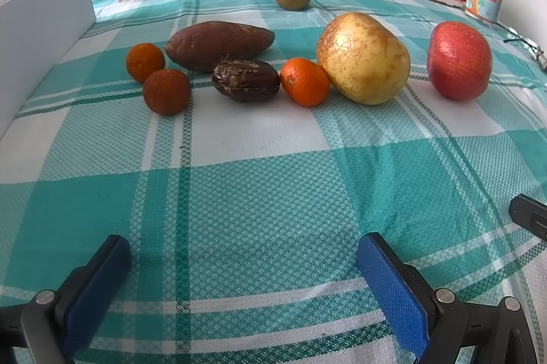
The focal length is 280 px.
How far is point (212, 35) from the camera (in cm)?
19.0
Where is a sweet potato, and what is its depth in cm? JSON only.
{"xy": [199, 47], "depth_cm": 18.9}
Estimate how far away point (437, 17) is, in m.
0.35
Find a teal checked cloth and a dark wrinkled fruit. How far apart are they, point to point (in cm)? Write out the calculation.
Teal checked cloth: pixel (244, 327), depth ≈ 9.0 cm
Dark wrinkled fruit: pixel (247, 81), depth ≈ 16.8 cm
Difference across the image ≈ 11.1 cm
Depth difference = 16.8 − 9.0 = 7.8 cm
Straight-line distance = √(difference across the image² + depth difference²) = √(11.1² + 7.8²) = 13.6 cm
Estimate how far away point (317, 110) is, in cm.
17.4
